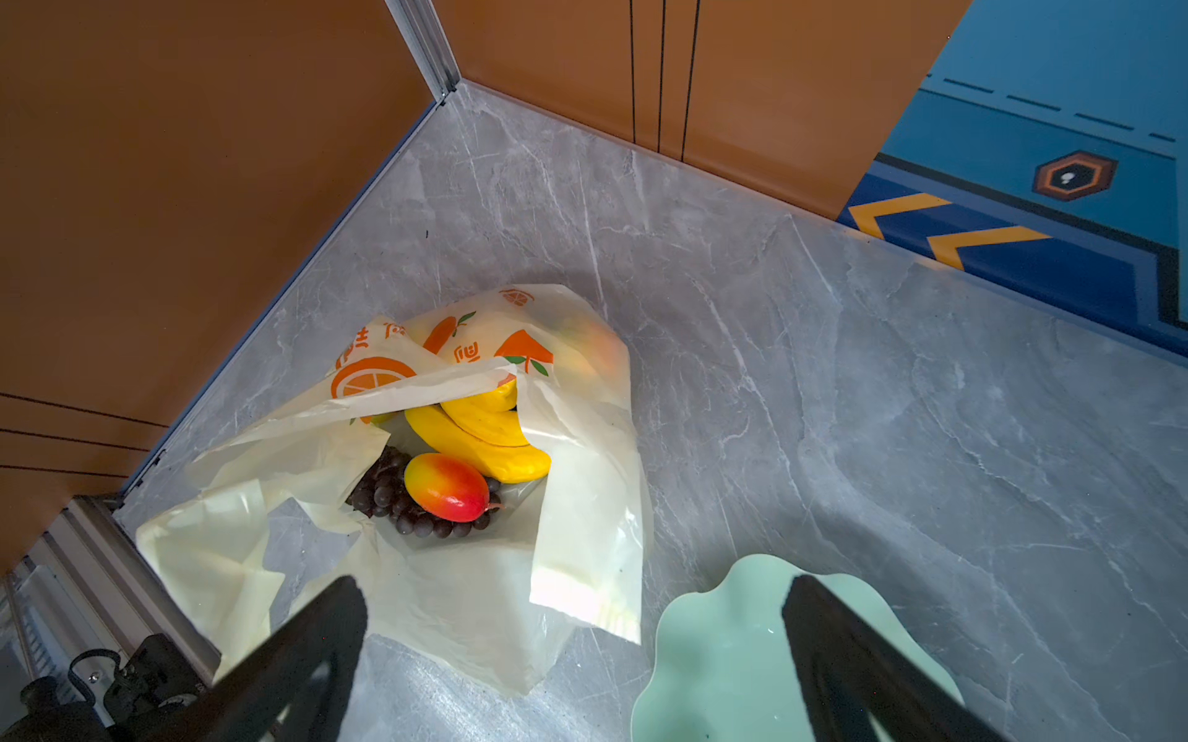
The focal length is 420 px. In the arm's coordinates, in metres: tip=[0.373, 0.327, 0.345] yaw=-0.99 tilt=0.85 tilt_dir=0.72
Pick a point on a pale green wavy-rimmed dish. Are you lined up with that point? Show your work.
Pale green wavy-rimmed dish: at (725, 641)
Where the gripper would land if lowered vertically: (609, 567)
Gap right in the picture ≈ 0.077 m
Gap up in the picture ≈ -0.069 m
Picture right, in the arm's axes = (cos(yaw), sin(yaw)) = (cos(-0.99), sin(-0.99)) = (0.549, -0.836)
Picture up, in the arm's axes = (-sin(yaw), cos(yaw)) = (0.836, 0.549)
Move = gap right * picture right + gap up * picture up = 0.077 * (0.549, -0.836) + (-0.069) * (0.836, 0.549) = (-0.015, -0.102) m
Target = tip + move = (0.373, 0.327) + (-0.015, -0.102) = (0.358, 0.225) m
Length of the move = sqrt((-0.015)^2 + (-0.102)^2) = 0.103 m
Lined up (within 0.02 m)? 0.103 >= 0.02, so no
